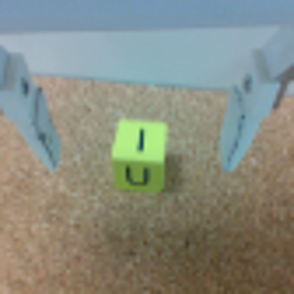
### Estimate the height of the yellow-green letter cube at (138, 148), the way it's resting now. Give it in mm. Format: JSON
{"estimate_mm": 37}

